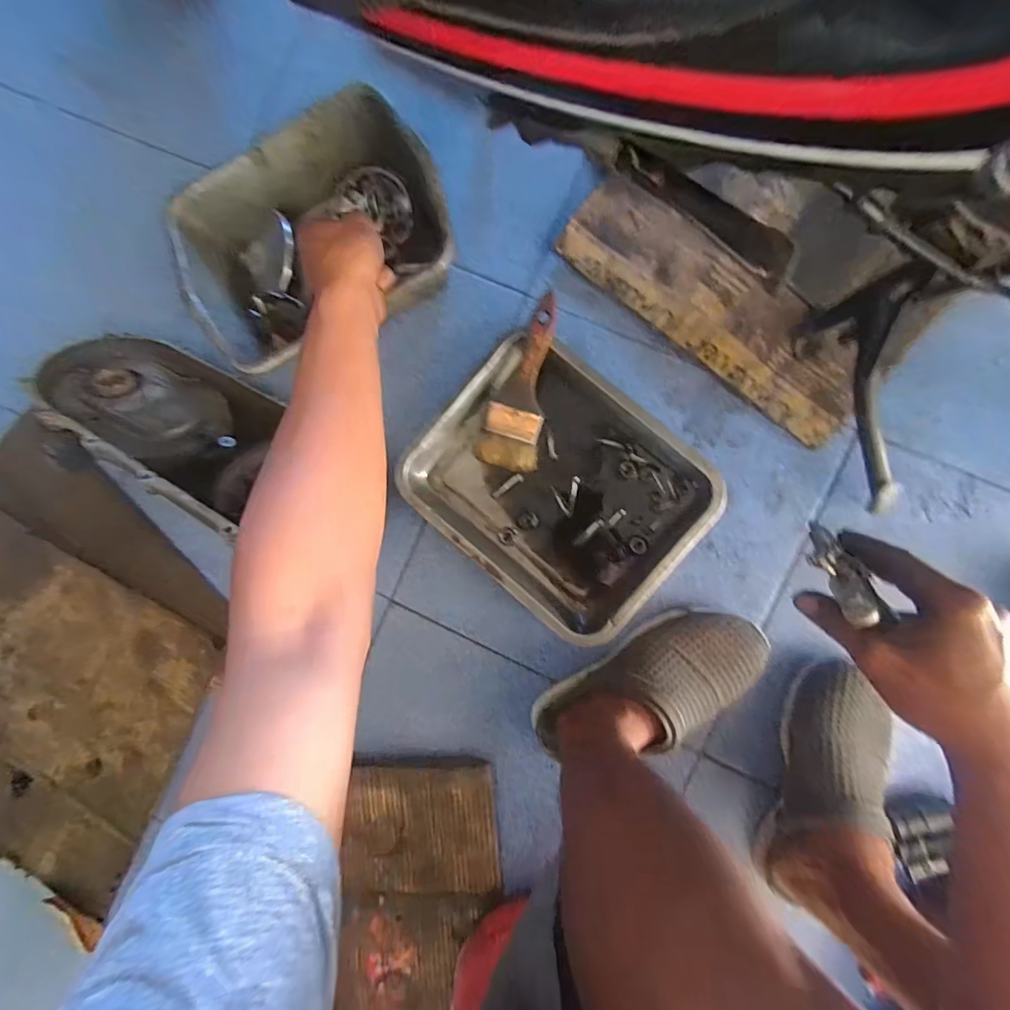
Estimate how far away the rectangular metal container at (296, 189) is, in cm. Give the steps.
Opposite edges: (182, 295), (436, 168)
Actual size ≈ 32.5 cm
Size in the image = √((436 − 182)² + (295 − 168)²) = 284 px
Focal length ≈ 470 px
Depth = focal length × actual size / size in the image = 470 × 32.5 / 284 = 53.8 cm
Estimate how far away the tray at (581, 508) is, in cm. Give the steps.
Opposite edges: (454, 398), (666, 580)
Actual size ≈ 31.4 cm
Size in the image = √((666 − 454)² + (580 − 398)²) = 279 px
Depth = focal length × actual size / size in the image = 470 × 31.4 / 279 = 52.9 cm
